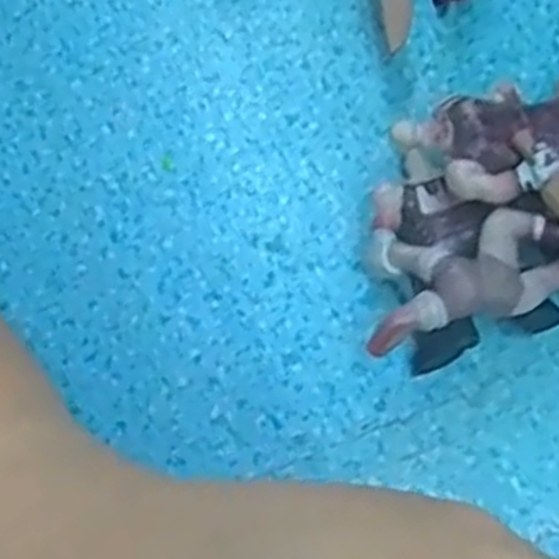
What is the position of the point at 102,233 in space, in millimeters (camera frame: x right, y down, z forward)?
(-47, -12, 256)

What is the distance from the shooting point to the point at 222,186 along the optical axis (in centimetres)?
26.0

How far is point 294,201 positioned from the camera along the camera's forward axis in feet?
0.844

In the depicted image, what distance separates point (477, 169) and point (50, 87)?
12.3 centimetres

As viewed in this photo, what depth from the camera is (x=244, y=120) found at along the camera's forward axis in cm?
26.6

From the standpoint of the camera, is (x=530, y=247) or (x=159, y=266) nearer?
(x=530, y=247)

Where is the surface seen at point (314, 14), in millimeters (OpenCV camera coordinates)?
(10, -77, 276)

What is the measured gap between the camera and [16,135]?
266mm

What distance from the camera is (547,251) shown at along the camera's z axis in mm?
224

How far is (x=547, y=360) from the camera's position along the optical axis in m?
0.242

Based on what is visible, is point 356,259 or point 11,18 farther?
point 11,18

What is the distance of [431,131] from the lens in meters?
0.230

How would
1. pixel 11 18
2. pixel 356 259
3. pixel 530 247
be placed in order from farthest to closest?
pixel 11 18 → pixel 356 259 → pixel 530 247

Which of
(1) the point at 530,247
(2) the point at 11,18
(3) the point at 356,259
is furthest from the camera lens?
(2) the point at 11,18

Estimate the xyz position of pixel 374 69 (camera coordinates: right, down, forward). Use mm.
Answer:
(27, -60, 270)

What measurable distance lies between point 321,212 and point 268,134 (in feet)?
0.090

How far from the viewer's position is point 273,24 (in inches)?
10.85

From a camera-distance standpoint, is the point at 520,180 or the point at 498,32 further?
the point at 498,32

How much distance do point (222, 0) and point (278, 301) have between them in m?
0.094

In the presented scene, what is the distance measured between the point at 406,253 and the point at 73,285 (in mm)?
87

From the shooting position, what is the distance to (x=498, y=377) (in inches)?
9.47

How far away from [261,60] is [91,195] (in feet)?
0.202
